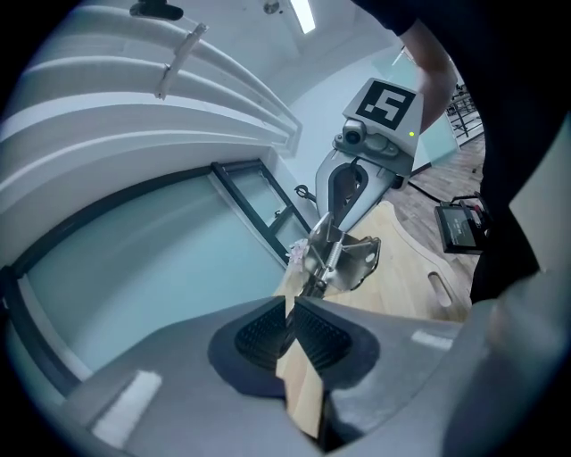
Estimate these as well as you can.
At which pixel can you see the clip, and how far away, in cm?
(350, 258), 11.3 cm
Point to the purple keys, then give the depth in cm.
Can't see any purple keys
